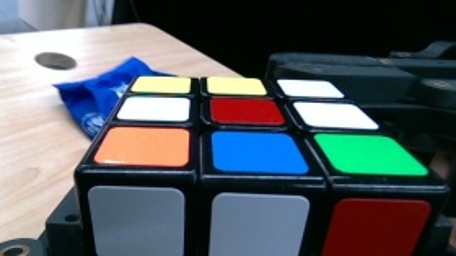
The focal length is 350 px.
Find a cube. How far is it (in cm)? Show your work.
Position in the image: (246, 220)
Edge pixels: (83, 225), (430, 225)
Apparent size = 430 - 83 = 347 px
True size ~ 6.3 cm
Depth = focal length * true size / apparent size = 350 * 6.3 / 347 = 6.4 cm
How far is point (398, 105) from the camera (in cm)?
10.2
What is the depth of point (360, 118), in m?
0.079
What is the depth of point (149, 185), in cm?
6.1
